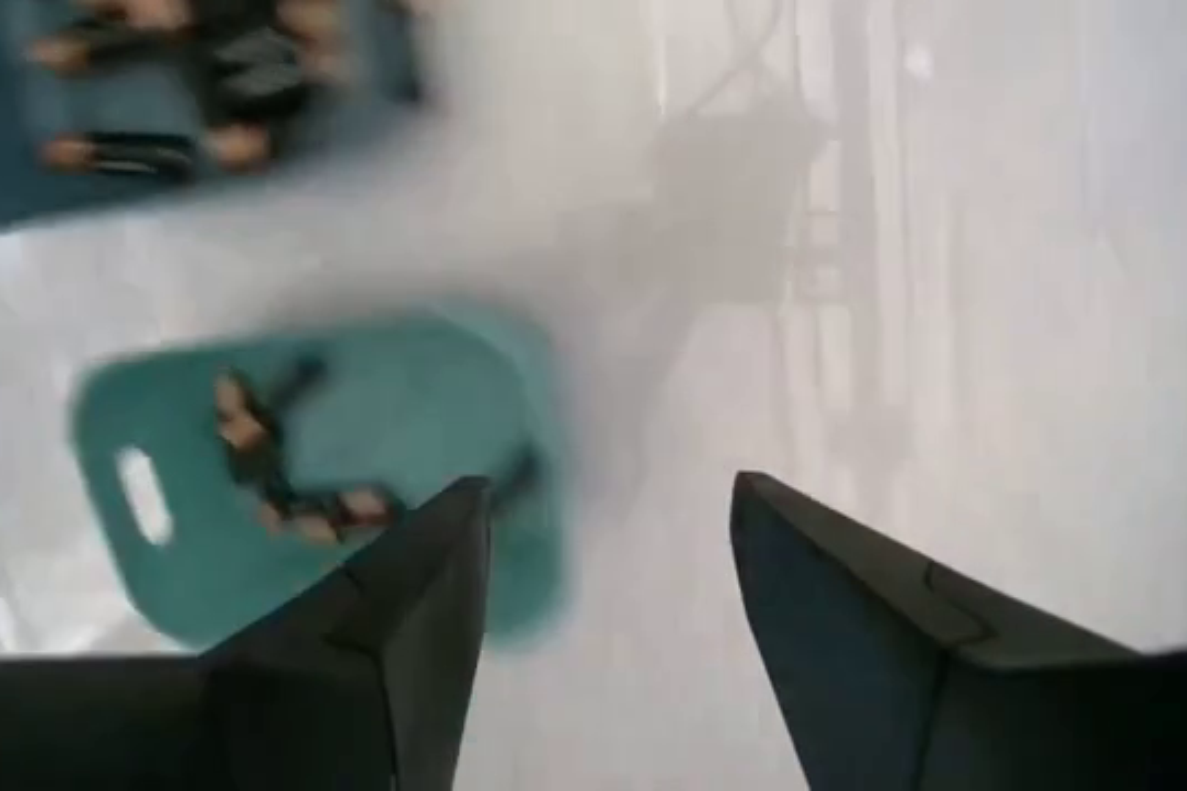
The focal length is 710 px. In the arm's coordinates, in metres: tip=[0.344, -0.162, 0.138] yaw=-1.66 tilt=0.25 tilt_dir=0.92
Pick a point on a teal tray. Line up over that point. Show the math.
Teal tray: pixel (431, 403)
Going straight down, the gripper lands at: (665, 355)
Offset right in the picture ≈ -0.084 m
Offset up in the picture ≈ -0.021 m
Picture right, in the arm's axes = (cos(yaw), sin(yaw)) = (cos(-1.66), sin(-1.66)) = (-0.089, -0.996)
Picture up, in the arm's axes = (-sin(yaw), cos(yaw)) = (0.996, -0.089)
Move = offset right × picture right + offset up × picture up = -0.084 × (-0.089, -0.996) + (-0.021) × (0.996, -0.089) = (-0.013, 0.086) m
Goal = tip + move = (0.344, -0.162) + (-0.013, 0.086) = (0.331, -0.076) m
Length of the move = √((-0.013)² + 0.086²) = 0.087 m
Lined up already (within 0.02 m)? 0.087 ≥ 0.02, so no
